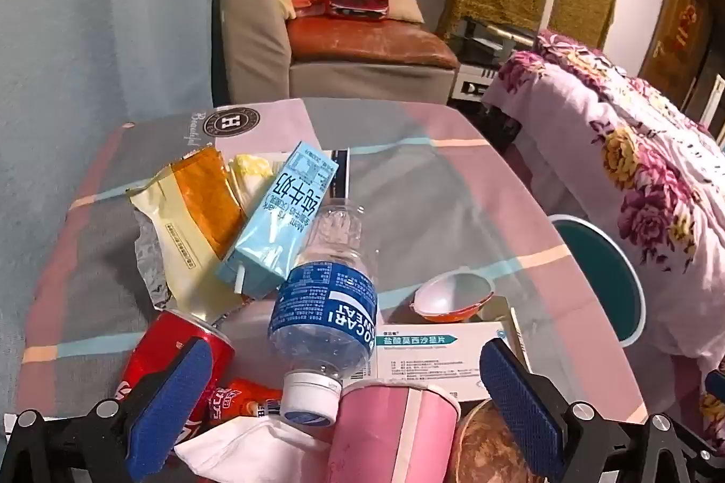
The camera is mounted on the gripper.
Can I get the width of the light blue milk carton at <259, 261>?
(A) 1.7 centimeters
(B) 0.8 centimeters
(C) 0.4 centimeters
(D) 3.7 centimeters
(D) 3.7 centimeters
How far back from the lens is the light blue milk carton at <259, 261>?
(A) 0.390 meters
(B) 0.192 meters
(B) 0.192 meters
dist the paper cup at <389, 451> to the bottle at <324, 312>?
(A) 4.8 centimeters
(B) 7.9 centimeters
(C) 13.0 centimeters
(B) 7.9 centimeters
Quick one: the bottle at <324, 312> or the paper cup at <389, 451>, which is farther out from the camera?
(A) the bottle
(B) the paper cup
(A) the bottle
